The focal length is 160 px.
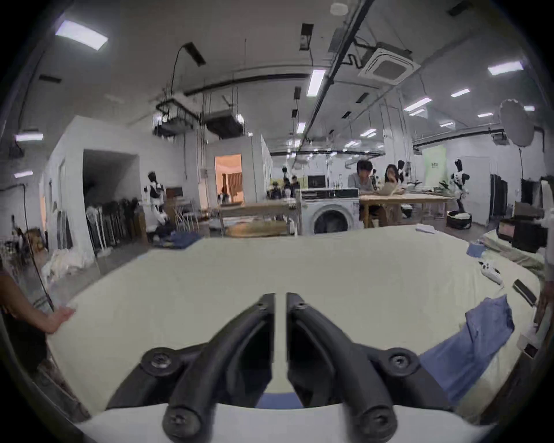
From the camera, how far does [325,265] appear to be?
61.1 cm

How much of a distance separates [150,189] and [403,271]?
4.05 m

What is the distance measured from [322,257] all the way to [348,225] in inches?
39.09

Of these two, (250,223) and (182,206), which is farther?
(182,206)

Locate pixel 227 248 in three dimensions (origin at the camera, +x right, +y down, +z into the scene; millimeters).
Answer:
(-279, 147, 889)

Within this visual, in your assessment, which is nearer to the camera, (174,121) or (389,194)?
(389,194)

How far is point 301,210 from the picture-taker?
4.898ft

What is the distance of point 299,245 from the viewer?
86.7 cm

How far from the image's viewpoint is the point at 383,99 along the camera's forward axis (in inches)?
182.74

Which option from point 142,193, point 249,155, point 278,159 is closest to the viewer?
point 142,193

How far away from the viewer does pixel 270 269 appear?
61.1cm

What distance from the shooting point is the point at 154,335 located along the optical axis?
0.838 ft

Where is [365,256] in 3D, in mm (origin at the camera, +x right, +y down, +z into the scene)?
(381, 151, 639)

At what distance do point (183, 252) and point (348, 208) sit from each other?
1.41m

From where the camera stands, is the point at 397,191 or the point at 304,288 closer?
the point at 304,288

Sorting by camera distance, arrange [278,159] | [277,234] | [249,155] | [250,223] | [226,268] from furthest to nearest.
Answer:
[278,159] > [249,155] > [250,223] > [277,234] > [226,268]

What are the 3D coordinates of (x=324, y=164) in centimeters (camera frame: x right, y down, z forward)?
(241.3, -297.5, 792.0)

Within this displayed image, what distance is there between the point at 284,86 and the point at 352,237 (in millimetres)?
7060

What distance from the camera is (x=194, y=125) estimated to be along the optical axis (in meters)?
5.01

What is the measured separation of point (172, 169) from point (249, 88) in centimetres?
434.4

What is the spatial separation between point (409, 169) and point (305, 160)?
5.03 m

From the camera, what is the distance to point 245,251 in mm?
822

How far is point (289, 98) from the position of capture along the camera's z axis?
627.9cm
